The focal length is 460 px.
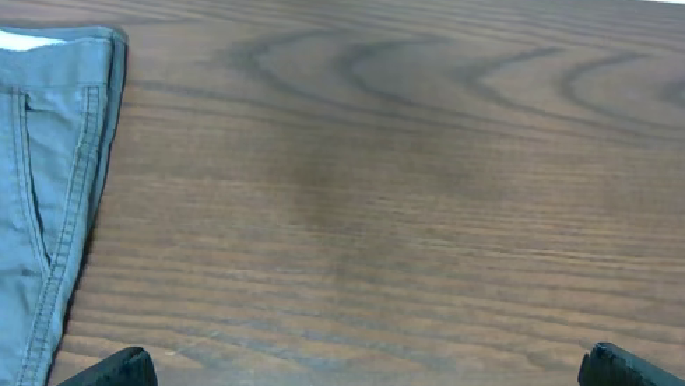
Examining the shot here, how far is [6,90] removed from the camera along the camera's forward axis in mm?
353

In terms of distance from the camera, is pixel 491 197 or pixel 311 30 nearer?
pixel 491 197

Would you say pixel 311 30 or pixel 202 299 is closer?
pixel 202 299

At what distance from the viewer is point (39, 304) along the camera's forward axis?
317 mm

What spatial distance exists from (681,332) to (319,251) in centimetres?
30.0

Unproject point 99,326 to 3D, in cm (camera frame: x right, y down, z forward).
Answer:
(-17.4, 9.6, 33.2)

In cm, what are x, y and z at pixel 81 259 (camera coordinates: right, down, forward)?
(-19.3, 5.0, 34.6)

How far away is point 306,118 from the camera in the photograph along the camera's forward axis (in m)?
0.39

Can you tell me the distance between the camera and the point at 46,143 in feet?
1.12

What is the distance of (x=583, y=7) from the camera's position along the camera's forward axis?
0.44m

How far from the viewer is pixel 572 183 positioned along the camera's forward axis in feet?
1.25

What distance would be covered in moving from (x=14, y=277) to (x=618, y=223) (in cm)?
46.2

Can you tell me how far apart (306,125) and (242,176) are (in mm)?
69

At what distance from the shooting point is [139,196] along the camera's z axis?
36.3 cm

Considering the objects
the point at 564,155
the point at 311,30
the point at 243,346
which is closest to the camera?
the point at 243,346

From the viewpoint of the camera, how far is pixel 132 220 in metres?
0.36

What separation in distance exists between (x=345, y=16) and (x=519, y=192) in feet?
0.73

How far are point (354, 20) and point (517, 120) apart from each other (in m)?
0.17

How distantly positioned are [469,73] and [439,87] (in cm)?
3.2

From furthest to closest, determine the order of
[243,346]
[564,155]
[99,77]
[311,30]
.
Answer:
1. [311,30]
2. [564,155]
3. [99,77]
4. [243,346]

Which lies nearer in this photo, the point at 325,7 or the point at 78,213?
the point at 78,213

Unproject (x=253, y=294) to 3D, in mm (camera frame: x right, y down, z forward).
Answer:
(-66, 76, 343)

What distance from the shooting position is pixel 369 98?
0.40 meters
